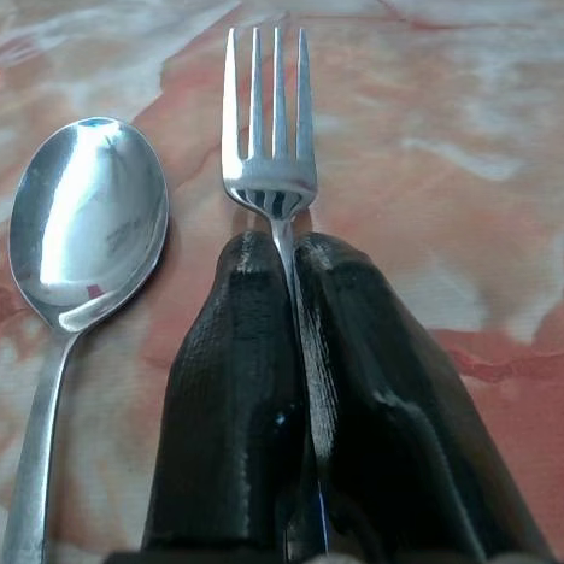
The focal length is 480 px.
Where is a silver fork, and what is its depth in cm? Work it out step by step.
Location: (275, 183)
Opposite edges: (222, 166), (315, 166)
Size in pixels = 315 - 222 = 93 px
Real size ≈ 2.6 cm
Distance = focal length · real size / size in pixels = 480 · 2.6 / 93 = 13.4 cm
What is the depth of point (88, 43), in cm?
20.5
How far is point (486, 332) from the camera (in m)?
0.098
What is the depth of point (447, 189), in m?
0.125
